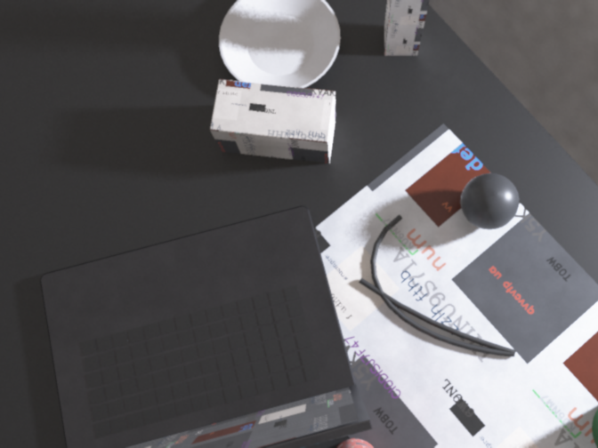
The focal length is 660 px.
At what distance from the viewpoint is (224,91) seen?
78.0 centimetres

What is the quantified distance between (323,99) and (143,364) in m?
0.375

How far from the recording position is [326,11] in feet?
2.811

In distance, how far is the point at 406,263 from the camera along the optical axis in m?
0.788

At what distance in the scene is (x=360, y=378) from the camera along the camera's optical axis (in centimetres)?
75.9

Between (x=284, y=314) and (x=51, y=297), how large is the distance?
0.926 feet

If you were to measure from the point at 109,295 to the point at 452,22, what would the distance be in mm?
985

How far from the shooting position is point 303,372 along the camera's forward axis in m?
0.754

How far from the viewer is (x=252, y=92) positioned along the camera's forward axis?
2.550 feet

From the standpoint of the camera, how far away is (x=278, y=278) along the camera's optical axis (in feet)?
2.567

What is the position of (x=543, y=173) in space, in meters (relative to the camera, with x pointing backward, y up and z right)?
(-0.804, 0.062, 0.303)

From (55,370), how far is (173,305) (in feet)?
0.506

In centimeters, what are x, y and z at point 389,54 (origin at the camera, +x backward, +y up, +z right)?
(-85.4, 22.2, 11.8)

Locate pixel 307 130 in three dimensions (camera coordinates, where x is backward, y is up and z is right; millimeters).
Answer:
(-761, 109, 10)

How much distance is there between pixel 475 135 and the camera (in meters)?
0.822

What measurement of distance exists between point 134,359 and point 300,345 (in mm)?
194

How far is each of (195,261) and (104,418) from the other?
20.5cm

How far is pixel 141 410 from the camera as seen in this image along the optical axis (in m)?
0.756
